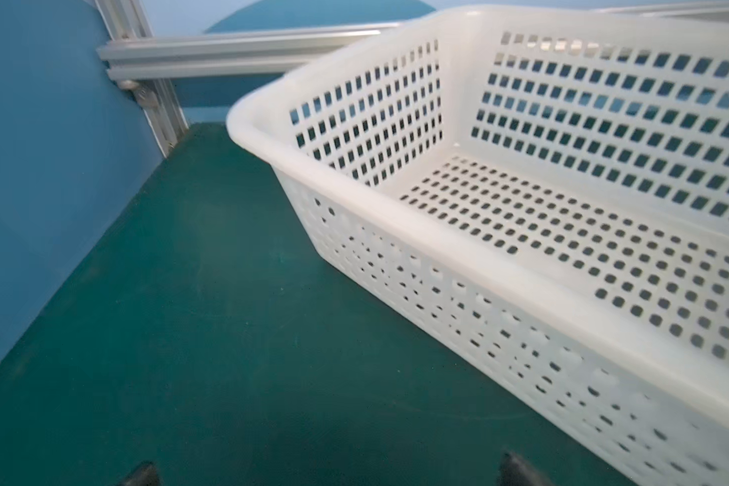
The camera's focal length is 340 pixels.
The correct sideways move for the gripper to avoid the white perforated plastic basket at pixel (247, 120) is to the right.
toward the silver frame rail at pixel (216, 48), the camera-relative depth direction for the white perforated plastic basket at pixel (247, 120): farther
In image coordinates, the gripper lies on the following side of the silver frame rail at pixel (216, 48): right.
